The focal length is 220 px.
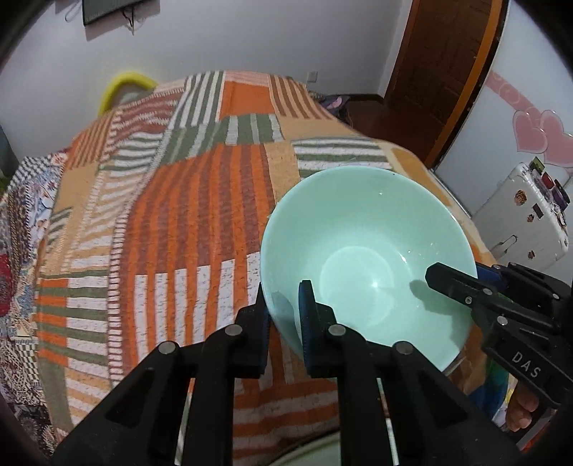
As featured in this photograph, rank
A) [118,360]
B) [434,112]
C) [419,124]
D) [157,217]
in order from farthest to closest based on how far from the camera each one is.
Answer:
1. [419,124]
2. [434,112]
3. [157,217]
4. [118,360]

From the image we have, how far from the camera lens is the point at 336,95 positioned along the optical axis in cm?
161.2

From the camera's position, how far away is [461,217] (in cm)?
24.9

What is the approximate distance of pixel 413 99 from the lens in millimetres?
1434

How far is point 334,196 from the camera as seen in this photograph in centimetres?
15.1

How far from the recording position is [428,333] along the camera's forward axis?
120 millimetres

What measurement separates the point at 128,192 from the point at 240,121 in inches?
8.64

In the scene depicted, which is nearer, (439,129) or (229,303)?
(229,303)

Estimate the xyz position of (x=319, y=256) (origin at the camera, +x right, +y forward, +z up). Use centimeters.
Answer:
(2.3, 15.3, -1.7)

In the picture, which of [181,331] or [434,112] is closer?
[181,331]

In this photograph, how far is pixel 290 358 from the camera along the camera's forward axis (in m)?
0.151

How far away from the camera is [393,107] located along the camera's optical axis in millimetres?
1671

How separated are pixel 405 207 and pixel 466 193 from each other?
4.035 feet

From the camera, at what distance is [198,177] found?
22.7 centimetres

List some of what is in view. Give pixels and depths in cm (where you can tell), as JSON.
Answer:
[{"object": "striped bedspread", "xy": [179, 222], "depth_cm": 20.2}, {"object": "mint-green bowl", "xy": [365, 251], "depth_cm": 16.3}, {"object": "white suitcase", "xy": [526, 222]}, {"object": "wooden door", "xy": [441, 72], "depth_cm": 104.6}]

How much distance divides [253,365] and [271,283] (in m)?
0.048

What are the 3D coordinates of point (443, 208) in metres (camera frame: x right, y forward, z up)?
(0.119, 0.136, 0.018)

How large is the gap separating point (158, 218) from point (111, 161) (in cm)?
20.9
